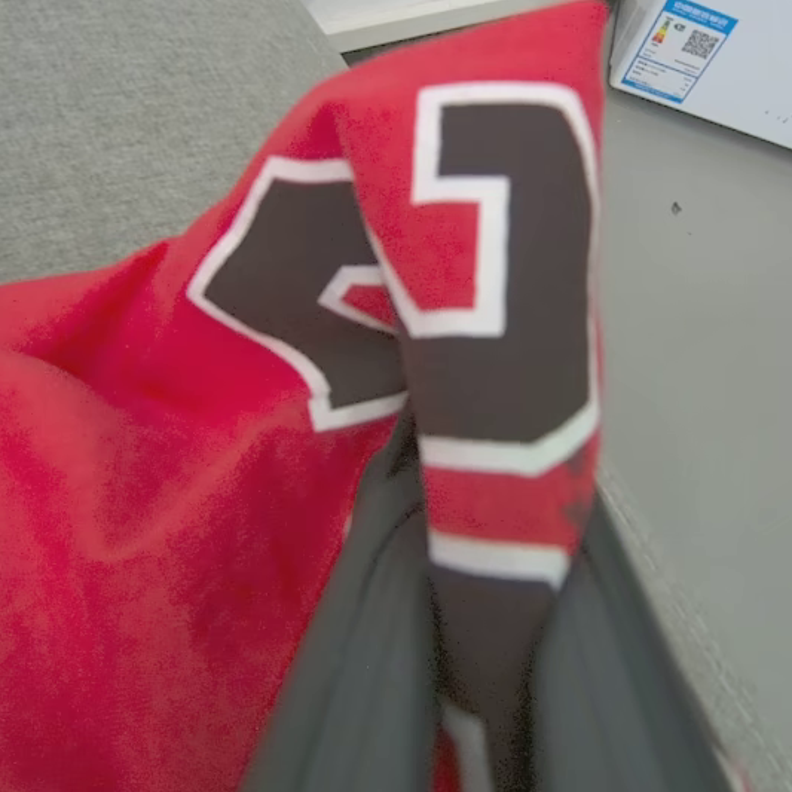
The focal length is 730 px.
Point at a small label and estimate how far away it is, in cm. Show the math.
Pixel: (687, 34)
Edge pixels: (650, 94), (704, 7)
Size in pixels = sqrt((704 - 650)^2 + (94 - 7)^2) = 102 px
True size: about 10.3 cm
Depth = focal length * true size / size in pixels = 730 * 10.3 / 102 = 73.7 cm
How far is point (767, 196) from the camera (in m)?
0.795
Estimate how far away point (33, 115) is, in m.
0.181
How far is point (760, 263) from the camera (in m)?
0.725
